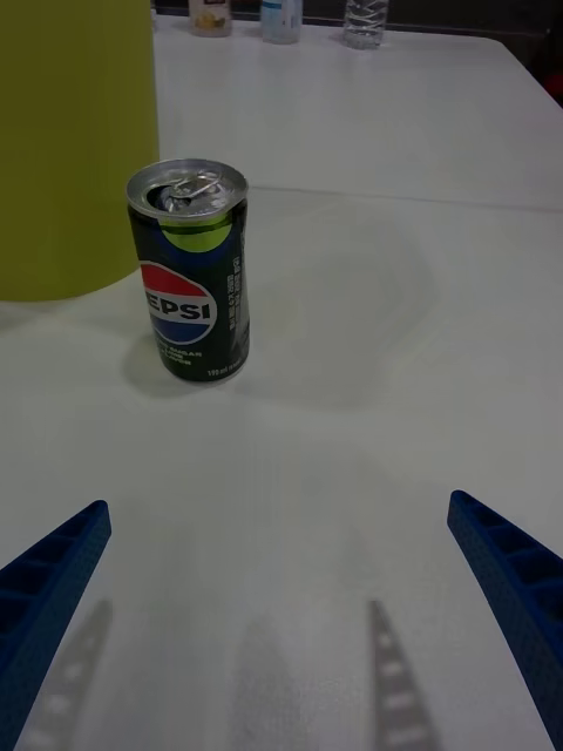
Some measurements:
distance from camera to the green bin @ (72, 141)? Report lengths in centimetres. 24.4 centimetres.
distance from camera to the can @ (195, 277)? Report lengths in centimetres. 20.2 centimetres.
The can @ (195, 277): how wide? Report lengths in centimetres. 4.7 centimetres.
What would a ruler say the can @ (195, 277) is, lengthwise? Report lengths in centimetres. 11.2 centimetres.
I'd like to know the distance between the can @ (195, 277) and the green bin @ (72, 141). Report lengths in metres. 0.118 metres.
